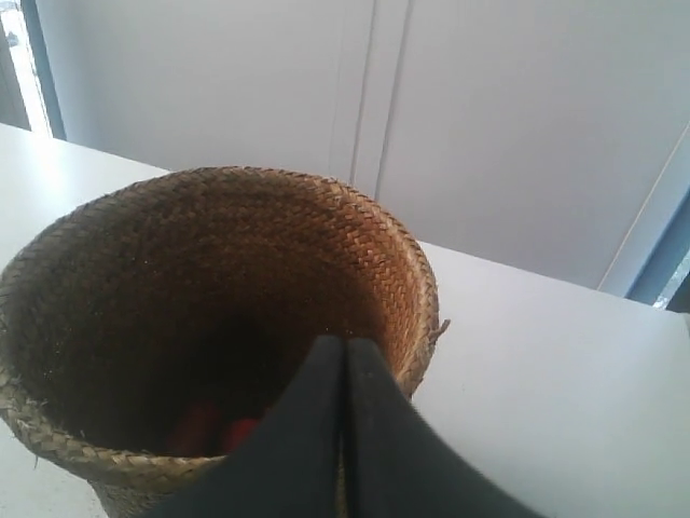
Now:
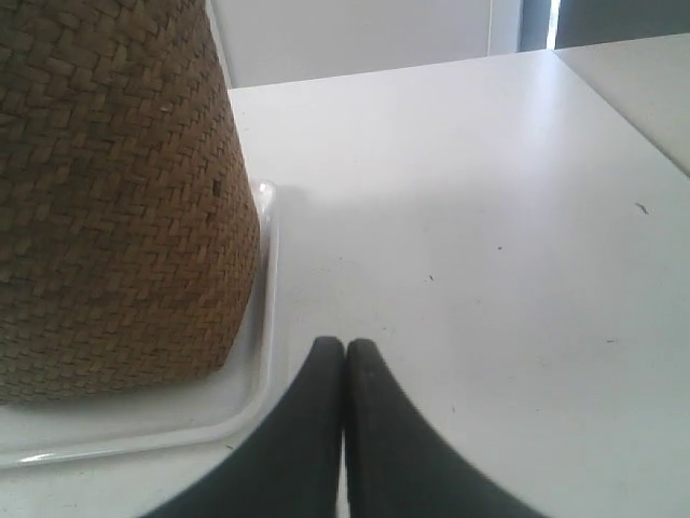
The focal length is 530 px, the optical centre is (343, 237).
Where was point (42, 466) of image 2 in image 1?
out of view
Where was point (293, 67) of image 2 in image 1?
[442, 170]
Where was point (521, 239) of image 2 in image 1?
out of view
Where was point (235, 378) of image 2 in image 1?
out of view
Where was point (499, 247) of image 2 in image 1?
out of view
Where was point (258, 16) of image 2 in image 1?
[427, 120]
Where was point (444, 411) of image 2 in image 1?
out of view
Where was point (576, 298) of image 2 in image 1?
out of view
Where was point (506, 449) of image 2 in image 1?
out of view
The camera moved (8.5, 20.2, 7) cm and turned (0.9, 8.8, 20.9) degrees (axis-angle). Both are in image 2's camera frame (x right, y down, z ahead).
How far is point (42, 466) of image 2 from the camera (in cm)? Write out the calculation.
Match in image 1: out of view, so can't triangulate
Estimated depth ~ 28.6 cm
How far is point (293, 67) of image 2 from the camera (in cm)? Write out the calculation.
Match in image 1: (442, 170)
Lens distortion: small
With the camera's turn undone = (442, 170) rotated by (-0.9, -8.8, -20.9) degrees = (333, 163)
Parallax in y = 163 - 67 = 96 px
Pixels from centre = 163 - 237 = -74 px
Depth = (focal length * move down - pixels from centre * move ahead) / parallax = (530 * 20.2 - (-74) * 7) / 96 = (10706 - (-518)) / 96 = 11224 / 96 = 116.9 cm
